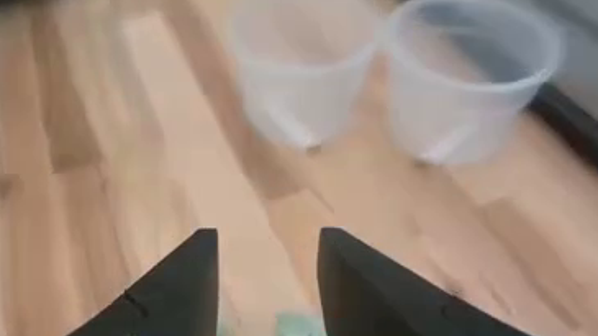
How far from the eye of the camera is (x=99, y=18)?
0.504m

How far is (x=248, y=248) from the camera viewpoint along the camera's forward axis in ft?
1.116

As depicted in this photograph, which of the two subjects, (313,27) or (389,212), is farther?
(313,27)

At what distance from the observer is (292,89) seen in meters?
0.348

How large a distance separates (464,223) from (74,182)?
0.879 ft

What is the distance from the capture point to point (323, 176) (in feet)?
1.259

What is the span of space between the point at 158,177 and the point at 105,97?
105 millimetres

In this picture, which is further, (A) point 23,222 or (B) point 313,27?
(B) point 313,27

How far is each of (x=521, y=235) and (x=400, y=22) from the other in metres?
0.157

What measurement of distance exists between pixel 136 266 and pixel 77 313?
0.045 meters

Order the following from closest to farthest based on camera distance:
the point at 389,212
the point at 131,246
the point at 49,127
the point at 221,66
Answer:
the point at 131,246
the point at 389,212
the point at 49,127
the point at 221,66

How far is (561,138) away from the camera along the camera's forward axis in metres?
0.419

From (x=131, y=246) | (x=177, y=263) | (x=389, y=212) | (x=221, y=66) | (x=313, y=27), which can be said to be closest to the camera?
(x=177, y=263)

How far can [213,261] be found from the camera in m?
0.095

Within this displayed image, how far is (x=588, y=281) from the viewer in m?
0.342

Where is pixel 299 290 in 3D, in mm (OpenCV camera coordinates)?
(-1, 73, 323)

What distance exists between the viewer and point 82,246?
1.087 ft

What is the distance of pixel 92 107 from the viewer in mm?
418

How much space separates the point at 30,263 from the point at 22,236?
0.91 inches

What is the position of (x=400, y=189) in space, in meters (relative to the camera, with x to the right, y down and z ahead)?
(0.068, 0.014, 0.380)

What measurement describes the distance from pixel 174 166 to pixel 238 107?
7.8 centimetres

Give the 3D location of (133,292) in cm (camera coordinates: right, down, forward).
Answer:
(-2.4, 1.8, 7.4)

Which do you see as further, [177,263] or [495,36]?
[495,36]
